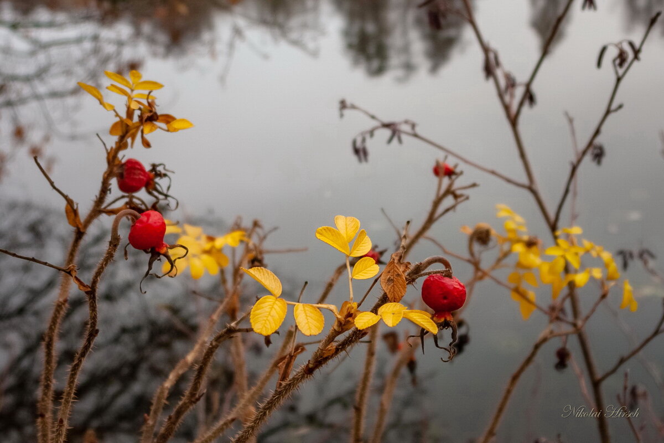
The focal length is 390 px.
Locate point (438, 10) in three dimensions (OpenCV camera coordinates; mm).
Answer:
(178, -353, 653)

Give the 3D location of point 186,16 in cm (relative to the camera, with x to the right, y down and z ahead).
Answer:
(-54, -76, 146)

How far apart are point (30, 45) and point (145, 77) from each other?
38 centimetres

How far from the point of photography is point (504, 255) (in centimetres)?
58

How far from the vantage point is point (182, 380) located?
36.0 inches

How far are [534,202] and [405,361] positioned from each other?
782 millimetres

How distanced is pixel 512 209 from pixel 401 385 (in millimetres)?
563

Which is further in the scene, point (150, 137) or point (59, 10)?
point (59, 10)

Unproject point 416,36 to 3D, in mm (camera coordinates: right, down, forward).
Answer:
(281, -614, 1300)

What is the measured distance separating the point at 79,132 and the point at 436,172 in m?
1.22

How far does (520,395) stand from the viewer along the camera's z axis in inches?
37.0

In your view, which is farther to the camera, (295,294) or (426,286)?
(295,294)

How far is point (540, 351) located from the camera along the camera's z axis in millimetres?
945

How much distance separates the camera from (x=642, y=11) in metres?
1.05

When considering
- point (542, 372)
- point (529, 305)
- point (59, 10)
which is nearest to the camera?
point (529, 305)

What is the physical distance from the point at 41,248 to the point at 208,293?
441 mm

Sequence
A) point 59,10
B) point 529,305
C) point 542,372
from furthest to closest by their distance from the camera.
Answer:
point 59,10
point 542,372
point 529,305

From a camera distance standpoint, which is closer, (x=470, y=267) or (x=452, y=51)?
(x=470, y=267)

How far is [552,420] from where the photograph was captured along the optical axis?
86 centimetres

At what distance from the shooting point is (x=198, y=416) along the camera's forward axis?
879 millimetres

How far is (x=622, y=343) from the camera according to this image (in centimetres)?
92

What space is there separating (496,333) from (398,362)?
0.56 m

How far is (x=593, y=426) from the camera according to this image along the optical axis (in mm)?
816
